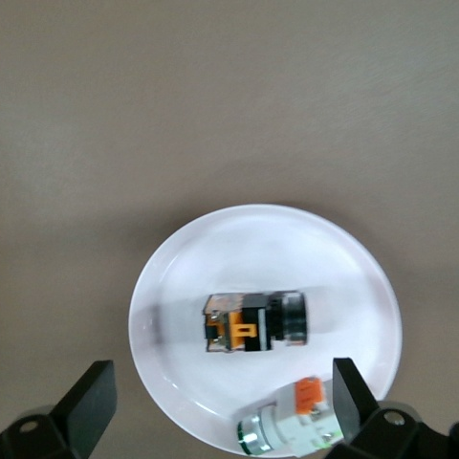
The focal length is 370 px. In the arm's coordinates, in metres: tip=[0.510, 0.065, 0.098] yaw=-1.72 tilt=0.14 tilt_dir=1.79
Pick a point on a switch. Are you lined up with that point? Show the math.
Switch: pixel (254, 322)
Going straight down, the gripper lands at: (244, 308)
Error right in the image ≈ 0.006 m
Error up in the image ≈ -0.009 m
Image right, in the arm's axes = (cos(yaw), sin(yaw)) = (cos(-1.72), sin(-1.72)) = (-0.149, -0.989)
Image up, in the arm's axes = (-sin(yaw), cos(yaw)) = (0.989, -0.149)
Move = error right * image right + error up * image up = 0.006 * (-0.149, -0.989) + (-0.009) * (0.989, -0.149) = (-0.010, -0.005) m
Goal = tip + move = (0.510, 0.065) + (-0.010, -0.005) = (0.500, 0.060) m
Length of the move = sqrt((-0.010)^2 + (-0.005)^2) = 0.011 m
Lined up (within 0.02 m)? 0.011 < 0.02, so yes
